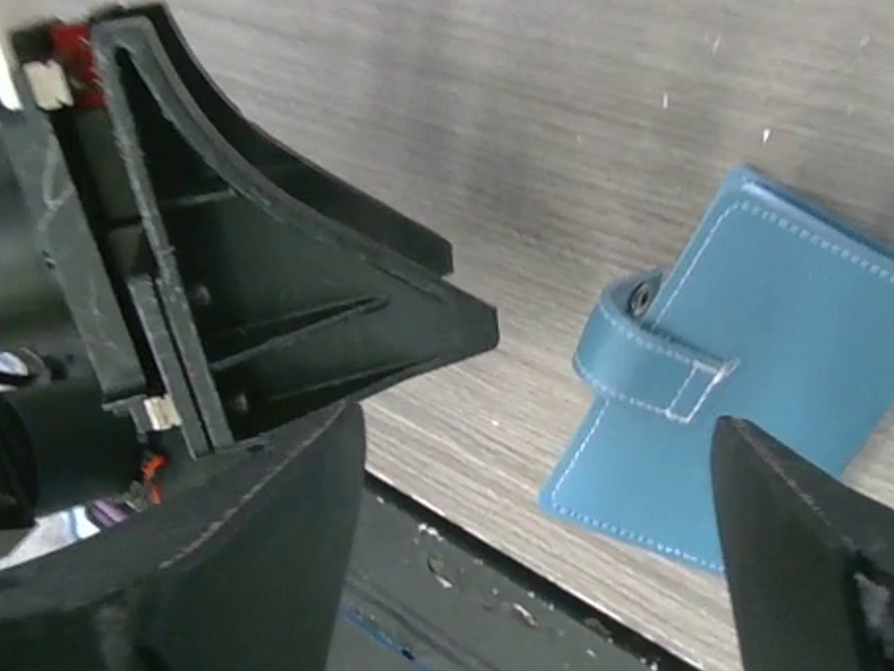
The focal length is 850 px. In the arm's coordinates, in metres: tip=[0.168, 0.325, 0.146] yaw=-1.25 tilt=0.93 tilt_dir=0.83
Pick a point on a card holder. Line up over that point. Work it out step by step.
Card holder: pixel (782, 335)
Spot straight below the gripper: (720, 375)
Error right in the image ≈ 0.013 m
Error up in the image ≈ 0.010 m
Image right, in the arm's axes = (cos(yaw), sin(yaw)) = (cos(-1.25), sin(-1.25)) = (0.315, -0.949)
Image up, in the arm's axes = (-sin(yaw), cos(yaw)) = (0.949, 0.315)
Move = error right * image right + error up * image up = 0.013 * (0.315, -0.949) + 0.010 * (0.949, 0.315) = (0.014, -0.009) m
Target = tip + move = (0.168, 0.325) + (0.014, -0.009) = (0.182, 0.316) m
Length of the move = sqrt(0.014^2 + (-0.009)^2) = 0.017 m
Lined up already (within 0.02 m)? 0.017 < 0.02, so yes
